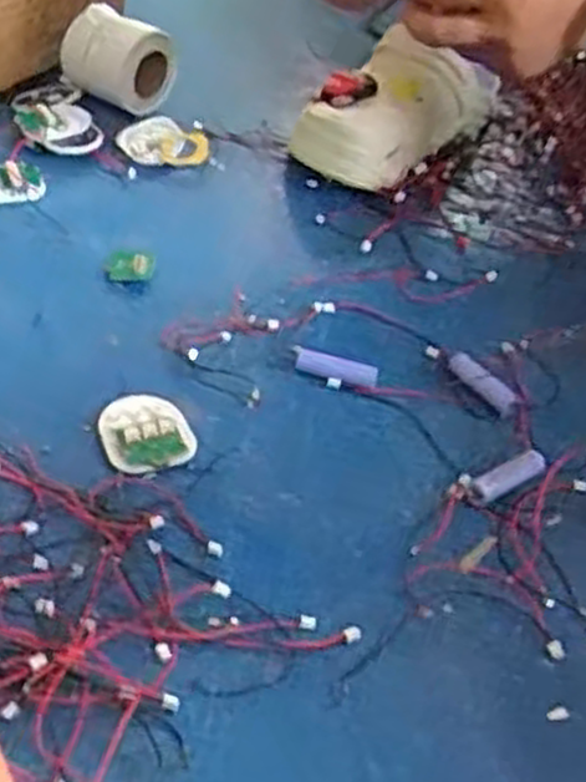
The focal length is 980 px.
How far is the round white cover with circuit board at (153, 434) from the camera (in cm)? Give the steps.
Edge pixels: (97, 436), (196, 436)
Physical span ≈ 5.6 cm
Span in the image = 196 − 97 = 99 px
Depth = focal length × physical span ÷ span in the image = 980 × 5.6 ÷ 99 = 55.4 cm
